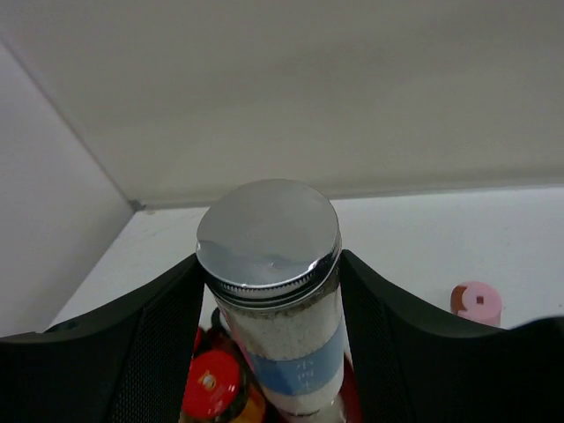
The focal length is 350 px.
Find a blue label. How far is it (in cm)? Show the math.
Location: (298, 376)
Opposite edges: (259, 380), (343, 349)
Span in pixels = √((343 - 259)² + (380 - 349)²) = 90 px
Real span ≈ 4.5 cm
Depth = focal length × real span / span in pixels = 350 × 4.5 / 90 = 17.5 cm
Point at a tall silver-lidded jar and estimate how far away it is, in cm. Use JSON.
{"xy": [269, 246], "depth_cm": 13.0}
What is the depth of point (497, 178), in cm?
59.9
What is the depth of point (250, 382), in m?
0.379
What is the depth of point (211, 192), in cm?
85.3
